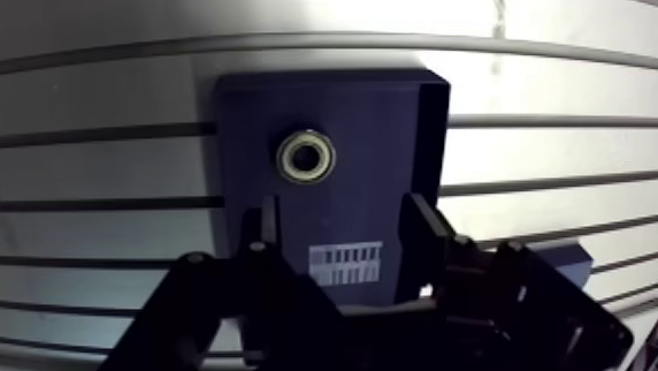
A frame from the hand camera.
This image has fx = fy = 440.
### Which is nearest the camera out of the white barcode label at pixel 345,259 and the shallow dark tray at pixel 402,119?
shallow dark tray

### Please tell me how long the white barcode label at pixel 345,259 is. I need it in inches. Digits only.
2.0

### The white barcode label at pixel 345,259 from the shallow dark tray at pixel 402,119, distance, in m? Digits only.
0.104

